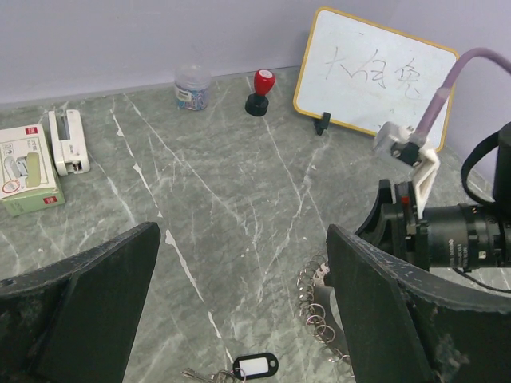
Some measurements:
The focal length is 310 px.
Scanning this image right to left, as in Arabic, would you reach the stapler at (69, 151) before or after the centre?
after

In photo terms, if a rope tied to the stapler at (69, 151) is pulled rightwards, does the stapler at (69, 151) move away from the centre or toward the centre?
toward the centre

If this photo were flipped vertically, which side would the small box at (29, 181) be on, left or right?
left

